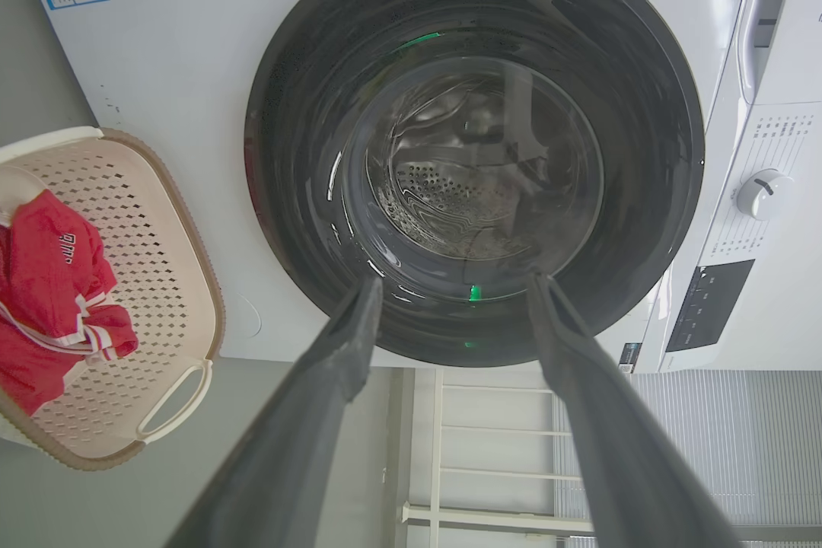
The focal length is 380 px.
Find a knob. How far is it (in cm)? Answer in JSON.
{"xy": [763, 195], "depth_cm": 41.0}
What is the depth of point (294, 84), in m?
0.368
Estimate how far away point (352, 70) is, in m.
0.368
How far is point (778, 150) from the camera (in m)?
0.399
